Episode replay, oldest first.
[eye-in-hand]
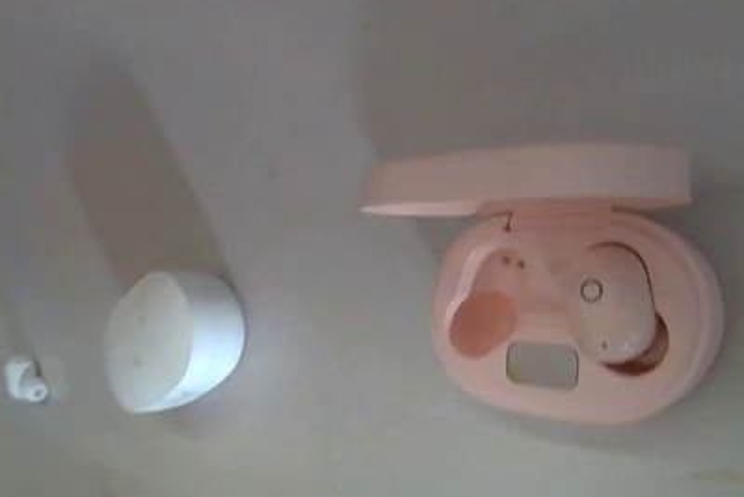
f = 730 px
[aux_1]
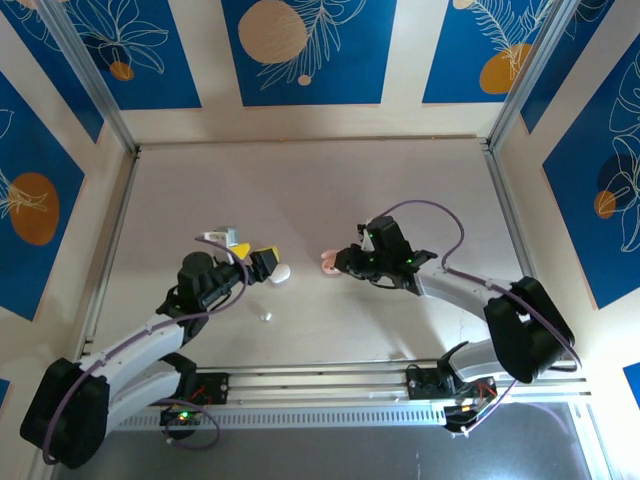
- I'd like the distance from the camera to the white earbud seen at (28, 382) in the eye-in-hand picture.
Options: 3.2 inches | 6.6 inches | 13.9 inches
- 13.9 inches
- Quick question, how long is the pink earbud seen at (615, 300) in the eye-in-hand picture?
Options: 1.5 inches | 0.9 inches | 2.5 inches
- 0.9 inches
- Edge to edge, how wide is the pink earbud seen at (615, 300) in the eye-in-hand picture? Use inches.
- 0.6 inches
